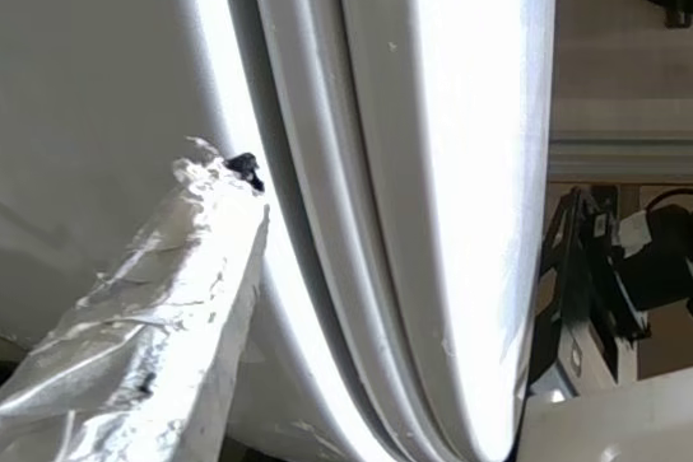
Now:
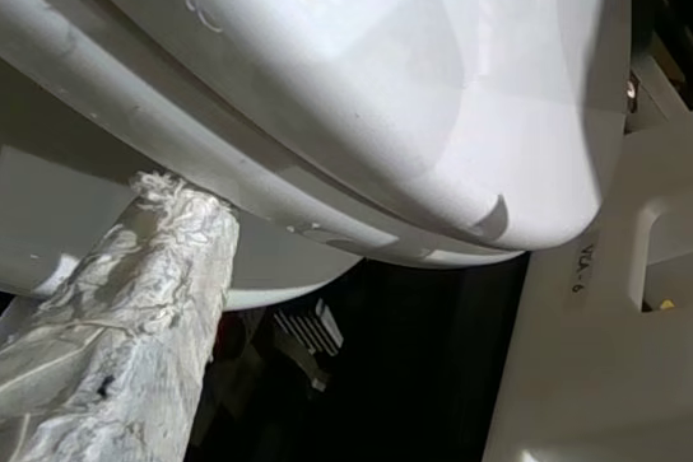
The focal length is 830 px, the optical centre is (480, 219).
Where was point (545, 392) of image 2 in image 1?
out of view
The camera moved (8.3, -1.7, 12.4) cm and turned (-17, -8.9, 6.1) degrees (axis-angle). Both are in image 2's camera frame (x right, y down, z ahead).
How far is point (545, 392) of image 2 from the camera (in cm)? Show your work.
Match in image 1: out of view, so can't triangulate
Estimated depth ~ 31.0 cm
